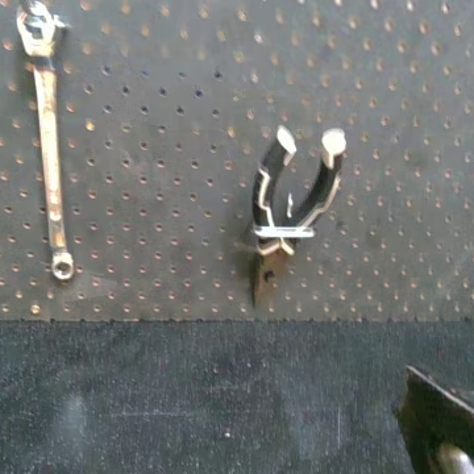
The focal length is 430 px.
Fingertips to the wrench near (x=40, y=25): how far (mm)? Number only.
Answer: 263
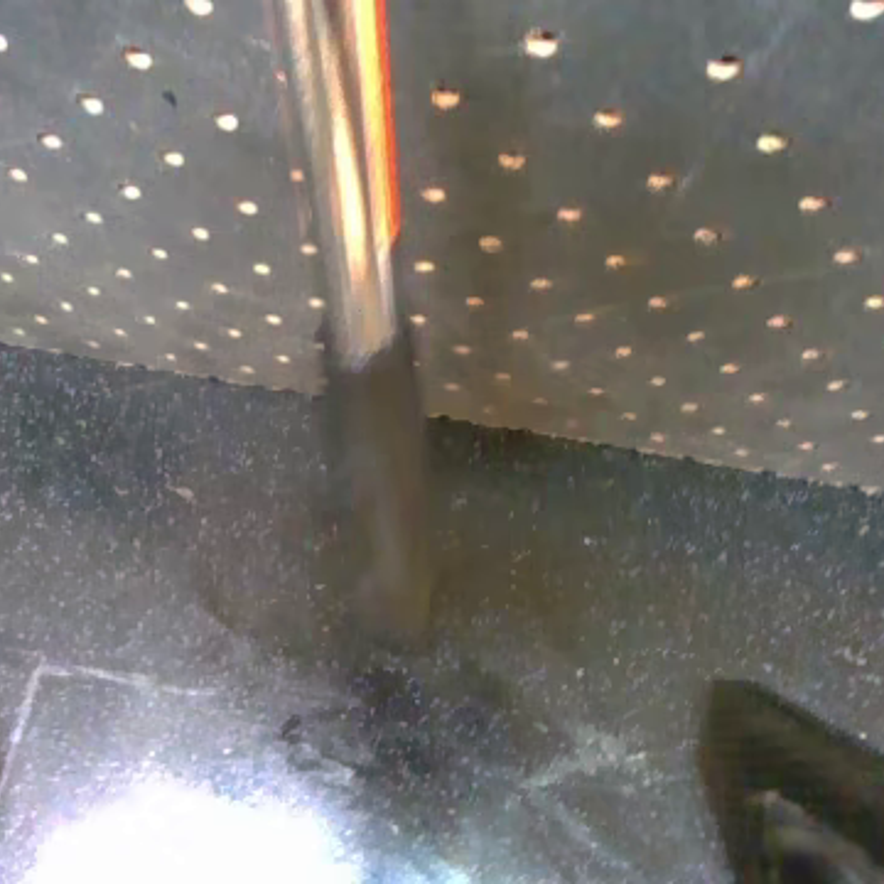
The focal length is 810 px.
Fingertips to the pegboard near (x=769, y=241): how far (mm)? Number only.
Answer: 116
